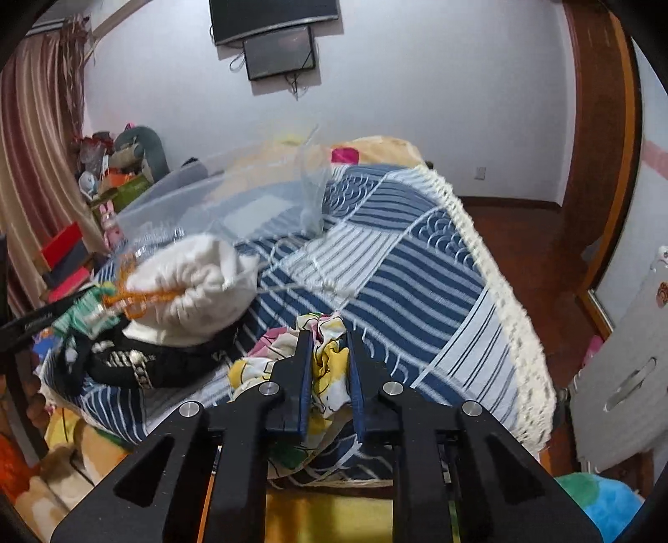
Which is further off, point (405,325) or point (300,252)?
point (300,252)
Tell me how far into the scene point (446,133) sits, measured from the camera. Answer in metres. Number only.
1.33
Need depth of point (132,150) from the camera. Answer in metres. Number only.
1.22
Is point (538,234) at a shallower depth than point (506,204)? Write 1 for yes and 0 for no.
1
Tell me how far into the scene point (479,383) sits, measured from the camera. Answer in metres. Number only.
0.11
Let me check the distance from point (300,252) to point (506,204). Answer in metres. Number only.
2.02
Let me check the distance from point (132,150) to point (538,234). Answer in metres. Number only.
2.84
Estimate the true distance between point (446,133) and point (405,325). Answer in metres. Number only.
1.66
